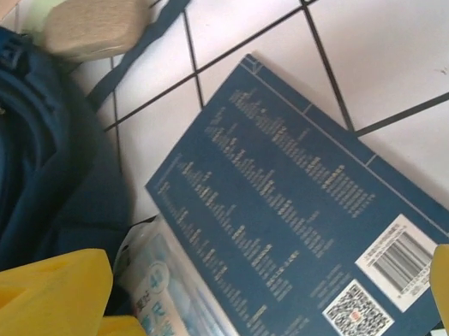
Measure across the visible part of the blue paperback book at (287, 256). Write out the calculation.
Real size ≈ 12.5 cm
Opposite edges: (234, 324), (372, 151)
Size in pixels = √((372 − 234)² + (324 − 151)²) = 221 px
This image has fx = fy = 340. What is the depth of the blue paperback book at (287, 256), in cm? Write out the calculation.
Depth = focal length × real size / size in pixels = 340 × 12.5 / 221 = 19.2 cm
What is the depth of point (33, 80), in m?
0.304
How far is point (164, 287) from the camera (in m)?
0.234
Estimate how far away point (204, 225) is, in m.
0.218
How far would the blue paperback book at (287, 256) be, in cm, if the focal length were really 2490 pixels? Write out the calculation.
Depth = focal length × real size / size in pixels = 2490 × 12.5 / 221 = 140.8 cm
